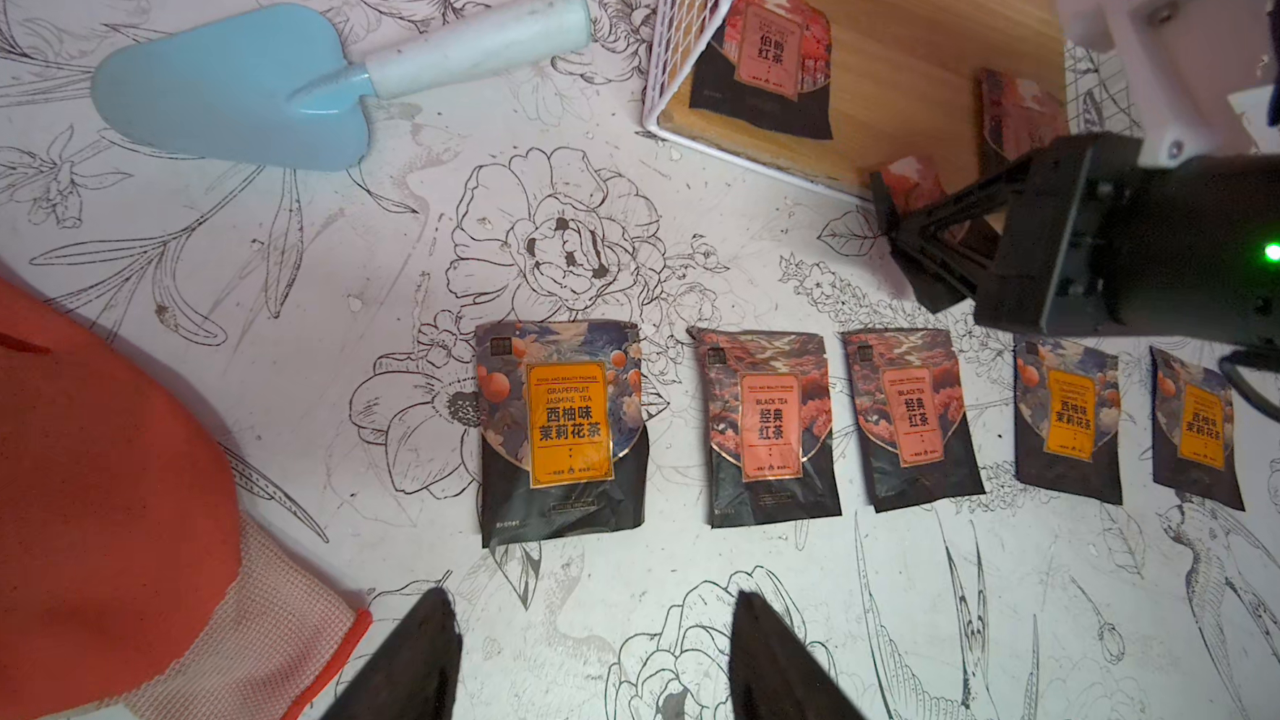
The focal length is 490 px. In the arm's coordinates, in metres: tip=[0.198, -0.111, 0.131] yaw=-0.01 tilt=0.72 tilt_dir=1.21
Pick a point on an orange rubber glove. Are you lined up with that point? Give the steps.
Orange rubber glove: at (61, 488)
Spot straight below the gripper: (519, 528)
Error right in the picture ~ -0.154 m
Error up in the picture ~ 0.018 m
Picture right, in the arm's axes = (cos(yaw), sin(yaw)) = (cos(-0.01), sin(-0.01)) = (1.000, -0.010)
Picture up, in the arm's axes = (-sin(yaw), cos(yaw)) = (0.010, 1.000)
Move = error right * picture right + error up * picture up = -0.154 * (1.000, -0.010) + 0.018 * (0.010, 1.000) = (-0.154, 0.020) m
Target = tip + move = (0.198, -0.111) + (-0.154, 0.020) = (0.044, -0.091) m
Length of the move = sqrt((-0.154)**2 + 0.020**2) = 0.155 m
Lined up (within 0.02 m)? 0.155 >= 0.02, so no
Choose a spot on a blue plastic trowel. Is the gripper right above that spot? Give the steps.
Blue plastic trowel: at (241, 86)
Spot straight below the gripper: (519, 528)
Error right in the picture ~ -0.119 m
Error up in the picture ~ 0.169 m
Picture right, in the arm's axes = (cos(yaw), sin(yaw)) = (cos(-0.01), sin(-0.01)) = (1.000, -0.010)
Picture up, in the arm's axes = (-sin(yaw), cos(yaw)) = (0.010, 1.000)
Move = error right * picture right + error up * picture up = -0.119 * (1.000, -0.010) + 0.169 * (0.010, 1.000) = (-0.117, 0.170) m
Target = tip + move = (0.198, -0.111) + (-0.117, 0.170) = (0.081, 0.059) m
Length of the move = sqrt((-0.117)**2 + 0.170**2) = 0.206 m
Lined up (within 0.02 m)? 0.206 >= 0.02, so no
